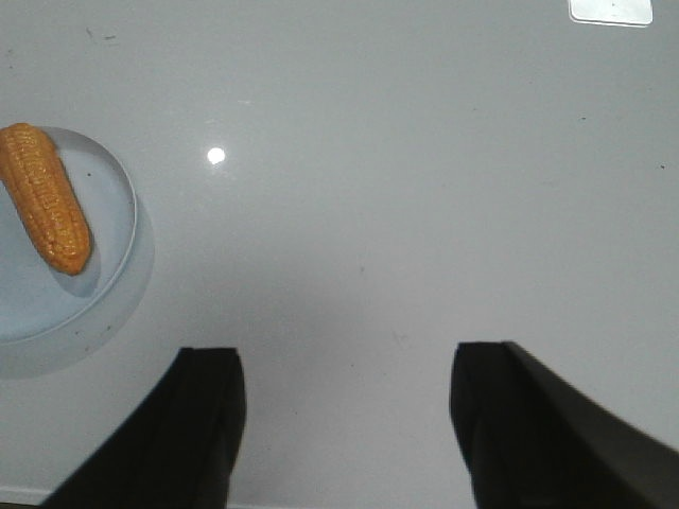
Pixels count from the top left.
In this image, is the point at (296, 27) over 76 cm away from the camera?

no

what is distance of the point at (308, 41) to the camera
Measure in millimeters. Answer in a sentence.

The point at (308, 41) is at a depth of 510 mm.

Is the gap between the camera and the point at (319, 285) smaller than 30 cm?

no

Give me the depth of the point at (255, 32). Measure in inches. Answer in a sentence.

The z-distance from the camera to the point at (255, 32) is 20.2 in.

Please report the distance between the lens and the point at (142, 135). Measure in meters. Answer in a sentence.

Seen from the camera, the point at (142, 135) lies at a depth of 0.468 m.

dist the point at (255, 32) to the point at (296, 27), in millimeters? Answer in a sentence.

Between the point at (255, 32) and the point at (296, 27), the distance is 41 mm.

